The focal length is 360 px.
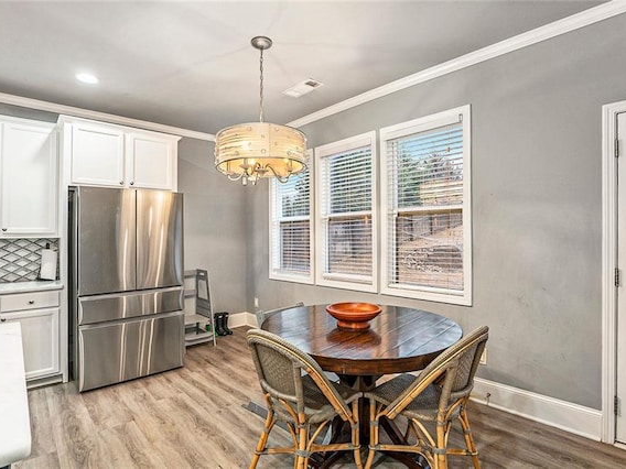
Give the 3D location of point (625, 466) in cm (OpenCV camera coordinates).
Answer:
(178, 132, 211)

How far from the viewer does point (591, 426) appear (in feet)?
7.82

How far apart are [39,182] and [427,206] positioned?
143 inches

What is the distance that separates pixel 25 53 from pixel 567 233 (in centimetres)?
416

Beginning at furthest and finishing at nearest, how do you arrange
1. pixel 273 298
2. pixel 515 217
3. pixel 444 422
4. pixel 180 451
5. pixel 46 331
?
pixel 273 298
pixel 46 331
pixel 515 217
pixel 180 451
pixel 444 422

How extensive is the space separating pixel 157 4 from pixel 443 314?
3.08m

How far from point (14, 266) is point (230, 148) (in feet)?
9.42

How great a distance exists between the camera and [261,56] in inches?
112

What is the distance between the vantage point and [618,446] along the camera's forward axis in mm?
2286

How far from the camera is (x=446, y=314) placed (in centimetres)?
308

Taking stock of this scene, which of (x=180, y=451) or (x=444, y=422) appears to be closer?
(x=444, y=422)

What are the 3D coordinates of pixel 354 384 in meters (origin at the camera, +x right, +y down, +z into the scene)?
(0.24, 0.89, 2.15)

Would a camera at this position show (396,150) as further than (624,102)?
Yes

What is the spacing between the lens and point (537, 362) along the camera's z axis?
2.61 metres

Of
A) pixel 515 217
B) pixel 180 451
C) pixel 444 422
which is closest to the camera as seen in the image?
pixel 444 422

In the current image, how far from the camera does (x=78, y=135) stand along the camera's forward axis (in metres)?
3.32

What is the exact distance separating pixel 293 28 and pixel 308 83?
0.90 metres

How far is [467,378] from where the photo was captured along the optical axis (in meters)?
1.81

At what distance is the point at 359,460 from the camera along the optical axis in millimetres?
1799

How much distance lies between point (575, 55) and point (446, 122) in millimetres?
914

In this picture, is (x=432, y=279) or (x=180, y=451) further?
(x=432, y=279)

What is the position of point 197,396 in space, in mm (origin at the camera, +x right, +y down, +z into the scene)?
(-967, 1364, 3012)

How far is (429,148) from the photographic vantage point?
3.26 m
